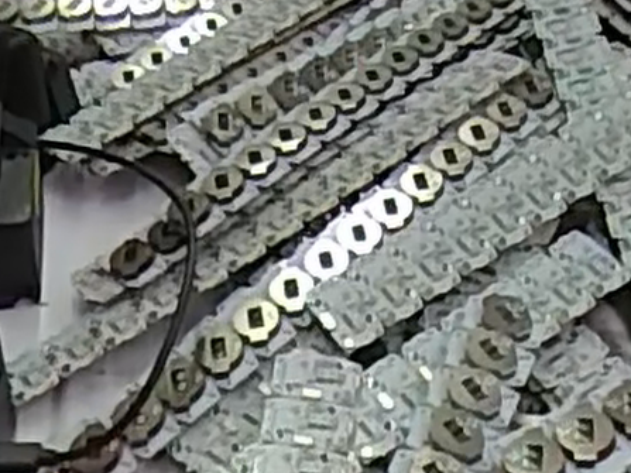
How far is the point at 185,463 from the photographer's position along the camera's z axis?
379 millimetres

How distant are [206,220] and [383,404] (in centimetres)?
10.7

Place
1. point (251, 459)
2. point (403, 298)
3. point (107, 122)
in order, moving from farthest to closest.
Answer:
point (107, 122) > point (403, 298) > point (251, 459)

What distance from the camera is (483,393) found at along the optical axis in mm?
370

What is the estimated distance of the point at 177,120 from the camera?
0.50 m

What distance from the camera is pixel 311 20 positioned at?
551mm

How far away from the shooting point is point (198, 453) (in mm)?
378

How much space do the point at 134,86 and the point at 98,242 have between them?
0.10 m

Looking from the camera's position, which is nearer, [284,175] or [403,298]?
[403,298]

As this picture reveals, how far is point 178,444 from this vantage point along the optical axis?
0.38 meters

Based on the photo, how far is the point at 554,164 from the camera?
433 millimetres

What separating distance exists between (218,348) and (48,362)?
0.06 m

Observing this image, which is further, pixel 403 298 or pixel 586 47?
pixel 586 47

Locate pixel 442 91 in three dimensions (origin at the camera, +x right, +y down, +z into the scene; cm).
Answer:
(5.6, -6.4, 48.1)

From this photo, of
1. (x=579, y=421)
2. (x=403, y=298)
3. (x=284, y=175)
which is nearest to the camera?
(x=579, y=421)

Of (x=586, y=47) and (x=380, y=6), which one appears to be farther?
(x=380, y=6)

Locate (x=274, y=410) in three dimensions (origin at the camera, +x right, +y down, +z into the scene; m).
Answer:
(-0.014, 0.058, 0.374)

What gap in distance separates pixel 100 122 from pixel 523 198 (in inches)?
7.79

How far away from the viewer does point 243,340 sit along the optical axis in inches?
15.69

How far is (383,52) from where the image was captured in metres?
0.50

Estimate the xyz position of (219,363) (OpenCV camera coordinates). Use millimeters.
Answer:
(-34, 45, 394)

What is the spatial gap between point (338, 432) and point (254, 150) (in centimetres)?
14.1

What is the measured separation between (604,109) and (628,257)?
0.07 metres
